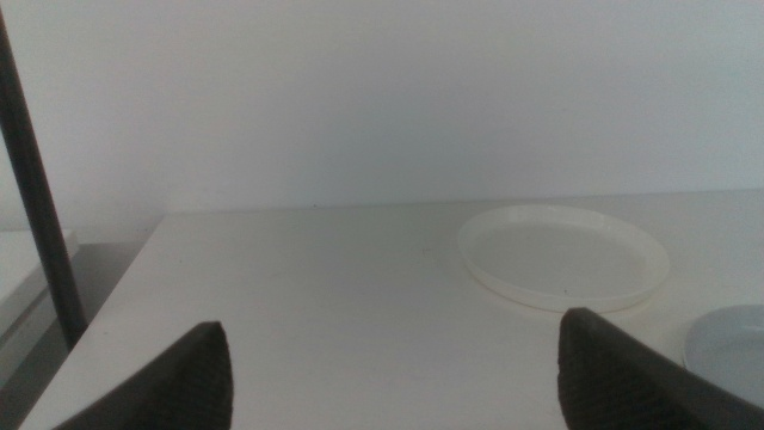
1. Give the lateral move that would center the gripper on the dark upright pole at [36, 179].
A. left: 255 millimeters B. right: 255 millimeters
A
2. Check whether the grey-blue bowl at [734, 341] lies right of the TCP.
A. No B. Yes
B
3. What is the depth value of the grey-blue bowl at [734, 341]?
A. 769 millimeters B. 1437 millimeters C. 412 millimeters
C
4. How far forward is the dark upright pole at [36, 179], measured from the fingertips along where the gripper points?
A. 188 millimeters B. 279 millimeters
B
